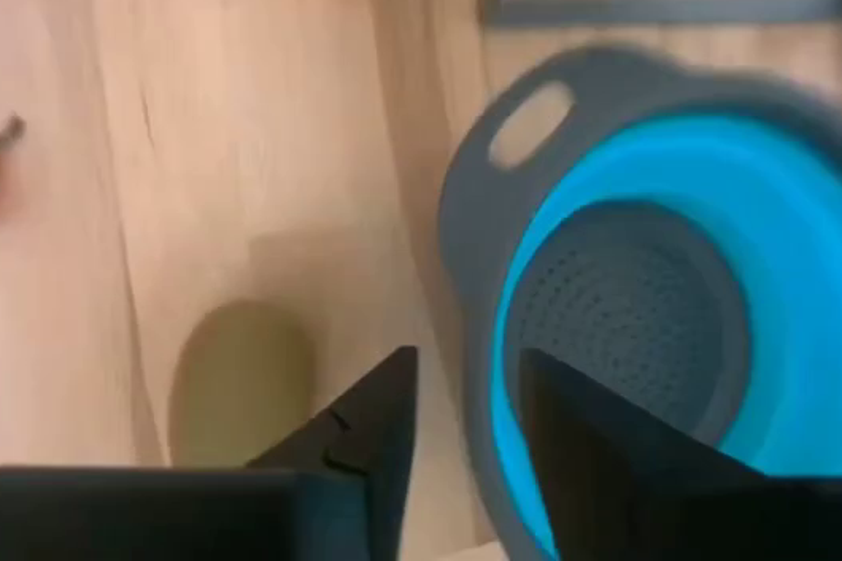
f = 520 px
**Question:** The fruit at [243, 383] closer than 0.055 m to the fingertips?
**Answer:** no

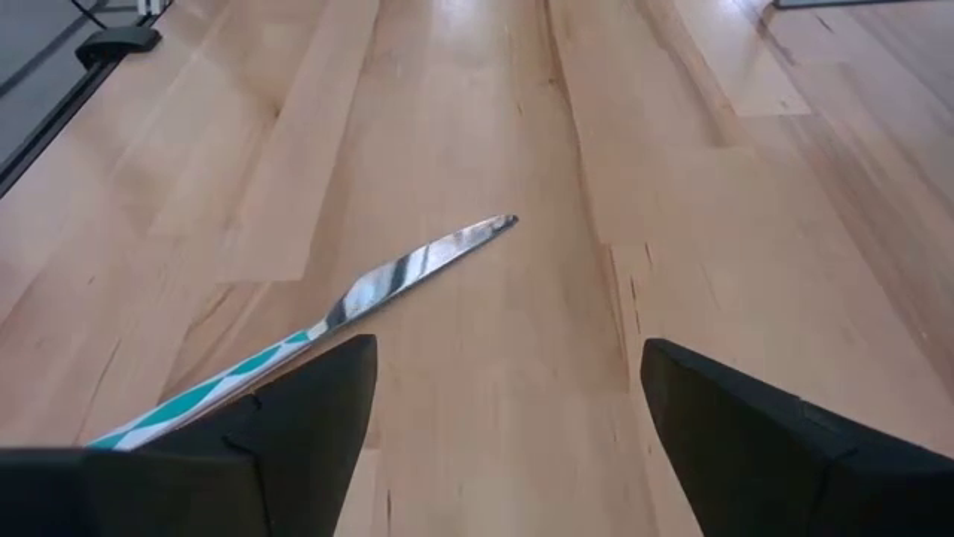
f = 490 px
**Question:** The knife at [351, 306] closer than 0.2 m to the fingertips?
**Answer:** yes

